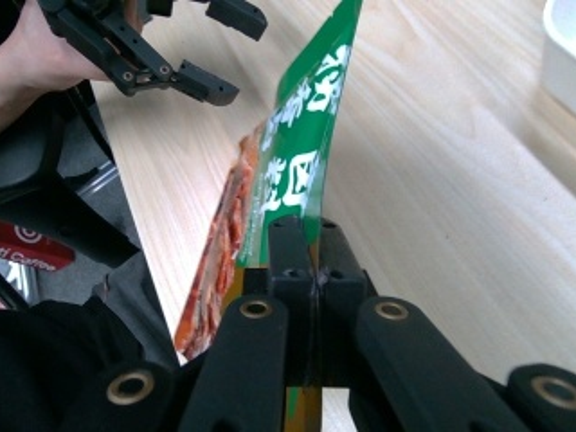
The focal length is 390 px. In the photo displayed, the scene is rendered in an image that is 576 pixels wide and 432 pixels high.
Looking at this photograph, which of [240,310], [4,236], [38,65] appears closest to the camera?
[240,310]

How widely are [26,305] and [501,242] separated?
1351 millimetres

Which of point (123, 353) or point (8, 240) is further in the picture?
point (8, 240)

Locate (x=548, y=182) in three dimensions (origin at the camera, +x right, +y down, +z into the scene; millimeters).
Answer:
(140, -18, 220)

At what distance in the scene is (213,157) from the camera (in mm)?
311

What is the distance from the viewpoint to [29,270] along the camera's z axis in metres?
1.231

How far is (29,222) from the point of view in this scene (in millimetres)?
401

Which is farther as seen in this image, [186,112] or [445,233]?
[186,112]

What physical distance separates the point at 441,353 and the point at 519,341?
6.79 inches

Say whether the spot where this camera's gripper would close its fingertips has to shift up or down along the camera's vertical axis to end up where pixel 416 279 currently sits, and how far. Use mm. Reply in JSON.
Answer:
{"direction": "down", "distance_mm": 30}

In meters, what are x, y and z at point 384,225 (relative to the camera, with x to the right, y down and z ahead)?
(0.058, 0.006, 0.244)

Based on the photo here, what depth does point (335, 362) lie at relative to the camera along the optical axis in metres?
0.079

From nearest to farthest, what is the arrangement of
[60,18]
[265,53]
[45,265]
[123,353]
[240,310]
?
1. [240,310]
2. [60,18]
3. [265,53]
4. [123,353]
5. [45,265]

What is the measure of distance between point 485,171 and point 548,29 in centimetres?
7.5

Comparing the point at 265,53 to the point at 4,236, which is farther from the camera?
the point at 4,236

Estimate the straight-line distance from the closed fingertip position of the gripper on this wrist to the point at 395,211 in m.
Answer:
0.147

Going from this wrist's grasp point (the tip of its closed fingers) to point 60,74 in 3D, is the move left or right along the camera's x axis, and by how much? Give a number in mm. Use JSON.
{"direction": "left", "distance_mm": 165}

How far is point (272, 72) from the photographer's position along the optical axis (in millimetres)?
319

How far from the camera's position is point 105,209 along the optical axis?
1235 mm

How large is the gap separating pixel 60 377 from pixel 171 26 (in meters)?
0.351

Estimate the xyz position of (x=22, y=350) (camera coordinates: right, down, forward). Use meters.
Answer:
(-0.235, 0.119, 0.328)

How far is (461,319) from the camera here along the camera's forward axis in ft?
0.697

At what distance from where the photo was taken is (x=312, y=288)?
0.078 metres

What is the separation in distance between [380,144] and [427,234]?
0.223 feet

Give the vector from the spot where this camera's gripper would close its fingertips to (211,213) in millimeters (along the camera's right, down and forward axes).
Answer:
(-59, -9, 181)

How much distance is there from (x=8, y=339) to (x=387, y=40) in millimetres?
404

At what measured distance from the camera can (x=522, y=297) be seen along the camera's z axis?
206mm
